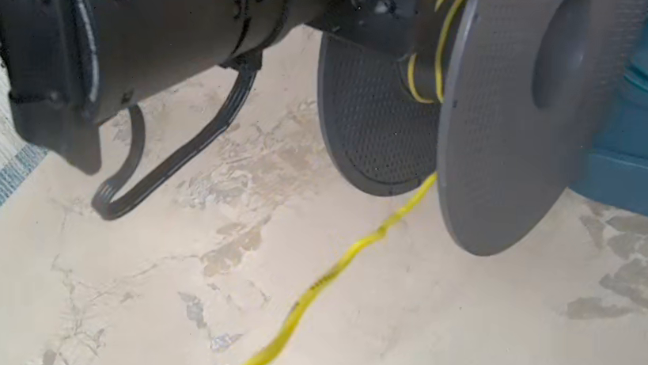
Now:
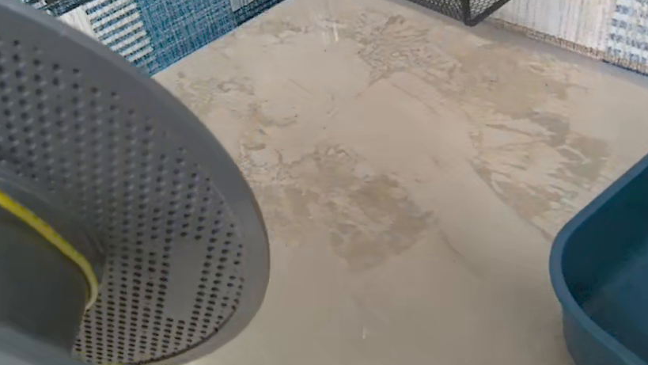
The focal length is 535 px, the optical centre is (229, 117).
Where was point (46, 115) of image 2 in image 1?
moved
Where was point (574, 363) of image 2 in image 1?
[583, 183]
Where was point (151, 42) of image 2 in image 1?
hidden
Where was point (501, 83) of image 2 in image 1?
out of view
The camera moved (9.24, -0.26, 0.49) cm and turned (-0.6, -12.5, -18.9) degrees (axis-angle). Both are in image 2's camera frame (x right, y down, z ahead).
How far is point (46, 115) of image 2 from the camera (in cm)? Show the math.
Same point in image 1: it moved, so can't triangulate
Depth ≈ 12.7 cm
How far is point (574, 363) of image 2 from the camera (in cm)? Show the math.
Same point in image 1: (583, 183)
Lens distortion: small, but non-square pixels can throw off triangulation
Depth ≈ 30.4 cm
